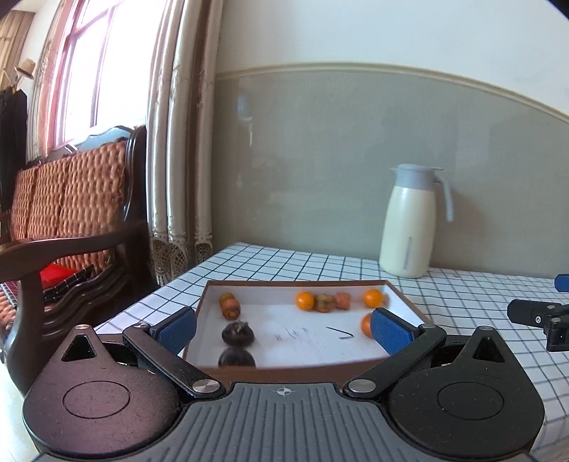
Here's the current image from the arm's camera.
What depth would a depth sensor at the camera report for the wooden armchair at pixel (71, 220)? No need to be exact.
Somewhere near 84cm.
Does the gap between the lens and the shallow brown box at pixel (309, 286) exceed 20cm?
yep
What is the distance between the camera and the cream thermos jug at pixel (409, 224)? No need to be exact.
The depth is 58cm.
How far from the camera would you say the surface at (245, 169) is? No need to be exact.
80cm from the camera.
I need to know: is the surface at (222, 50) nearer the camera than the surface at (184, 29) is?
nope
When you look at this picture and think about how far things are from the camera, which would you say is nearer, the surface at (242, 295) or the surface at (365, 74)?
The surface at (242, 295), by the look of it.
